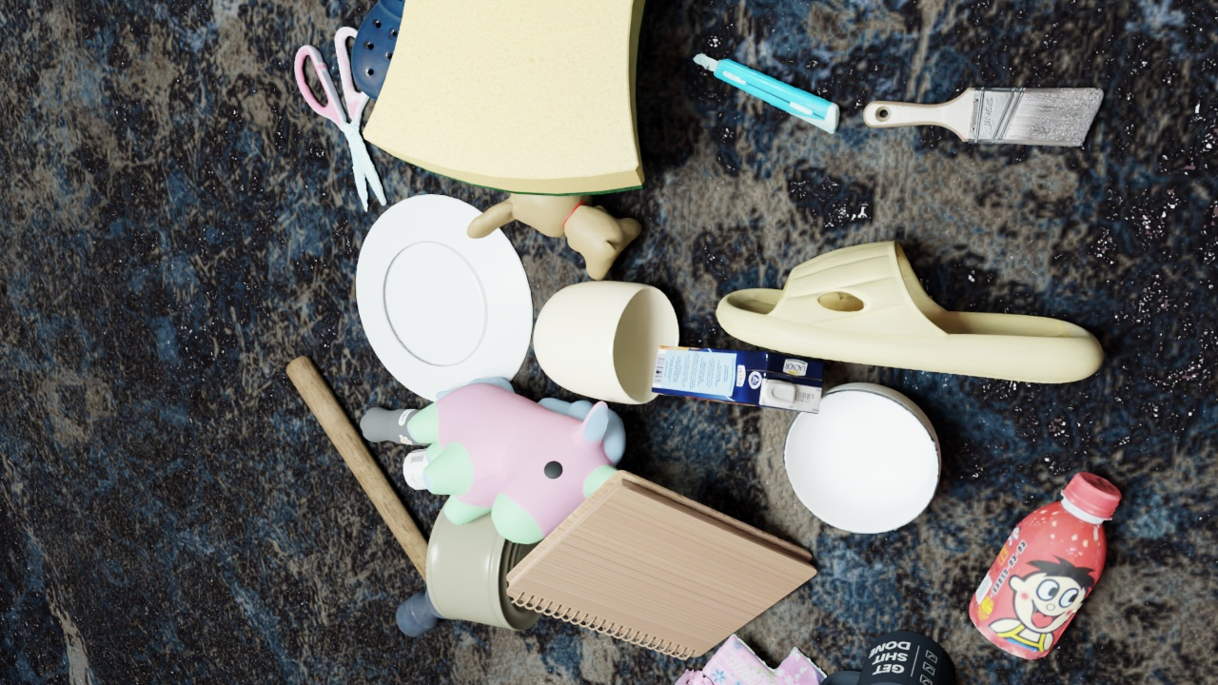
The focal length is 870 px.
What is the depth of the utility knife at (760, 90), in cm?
66.2
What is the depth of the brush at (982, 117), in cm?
60.3
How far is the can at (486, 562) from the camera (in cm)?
81.4
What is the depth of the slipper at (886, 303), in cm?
60.9
